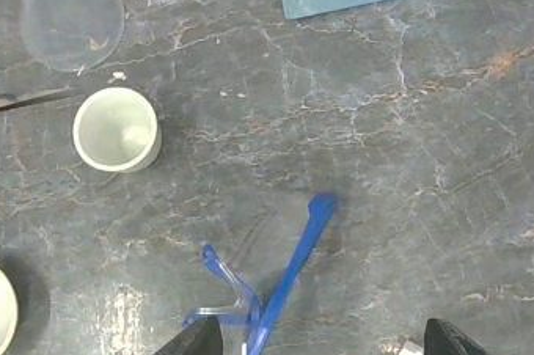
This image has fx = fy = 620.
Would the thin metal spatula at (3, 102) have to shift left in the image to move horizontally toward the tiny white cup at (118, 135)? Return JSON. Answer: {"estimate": "no"}
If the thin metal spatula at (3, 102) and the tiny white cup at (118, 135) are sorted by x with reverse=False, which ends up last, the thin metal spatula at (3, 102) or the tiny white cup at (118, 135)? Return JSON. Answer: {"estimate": "the tiny white cup"}
